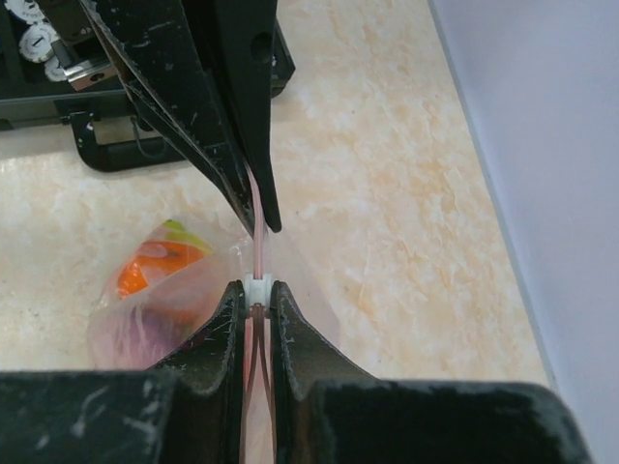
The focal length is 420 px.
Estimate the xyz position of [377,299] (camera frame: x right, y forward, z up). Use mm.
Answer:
(77, 489, -77)

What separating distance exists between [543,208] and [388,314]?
27.4 centimetres

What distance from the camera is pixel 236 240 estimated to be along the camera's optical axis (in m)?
0.436

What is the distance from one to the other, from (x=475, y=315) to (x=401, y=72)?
1.132 ft

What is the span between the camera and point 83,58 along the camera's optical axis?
149 mm

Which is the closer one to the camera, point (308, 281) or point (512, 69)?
point (308, 281)

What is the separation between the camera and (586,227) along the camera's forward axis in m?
0.542

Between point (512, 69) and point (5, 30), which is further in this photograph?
point (512, 69)

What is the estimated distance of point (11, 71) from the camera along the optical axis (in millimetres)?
336

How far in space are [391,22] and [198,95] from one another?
589mm

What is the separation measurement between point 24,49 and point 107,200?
5.98 inches

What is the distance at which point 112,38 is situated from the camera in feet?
0.314

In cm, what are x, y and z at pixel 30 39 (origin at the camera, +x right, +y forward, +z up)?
(-25.3, 35.6, 17.5)

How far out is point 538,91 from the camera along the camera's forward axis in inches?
22.69

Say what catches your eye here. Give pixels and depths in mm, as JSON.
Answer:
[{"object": "white slider", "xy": [258, 287], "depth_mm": 133}]

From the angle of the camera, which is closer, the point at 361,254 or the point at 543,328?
the point at 361,254

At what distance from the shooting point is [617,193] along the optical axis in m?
0.510

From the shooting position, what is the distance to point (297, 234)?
467mm
